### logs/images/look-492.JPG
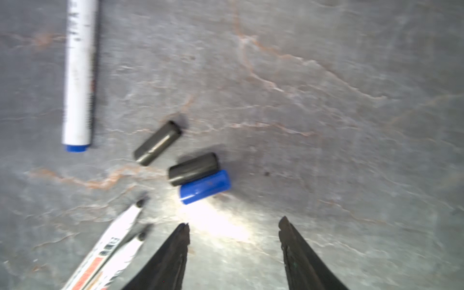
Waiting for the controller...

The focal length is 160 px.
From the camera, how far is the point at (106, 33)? Somewhere near 11.9 cm.
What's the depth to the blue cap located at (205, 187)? About 11.0 cm.
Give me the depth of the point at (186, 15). Somewhere near 11.1 cm.
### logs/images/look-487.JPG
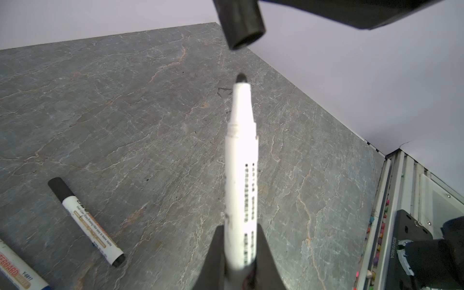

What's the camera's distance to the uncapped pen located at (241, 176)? 5.9 cm.
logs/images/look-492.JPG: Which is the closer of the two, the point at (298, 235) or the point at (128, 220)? Closer: the point at (298, 235)
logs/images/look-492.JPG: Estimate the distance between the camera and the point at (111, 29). Depth: 11.8 cm.
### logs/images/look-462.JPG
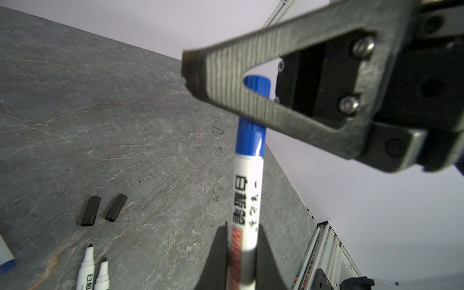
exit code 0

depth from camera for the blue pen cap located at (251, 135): The blue pen cap located at (251, 135) sits about 6.5 cm away.
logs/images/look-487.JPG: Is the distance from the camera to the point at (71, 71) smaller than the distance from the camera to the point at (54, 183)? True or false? False
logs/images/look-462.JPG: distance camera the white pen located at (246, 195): Around 6.6 cm.
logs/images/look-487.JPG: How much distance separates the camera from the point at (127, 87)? Depth: 33.9 cm.
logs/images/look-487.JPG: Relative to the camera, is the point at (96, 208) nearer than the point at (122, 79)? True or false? True
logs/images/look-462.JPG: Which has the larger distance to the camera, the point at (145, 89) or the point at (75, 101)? The point at (145, 89), I'd say.
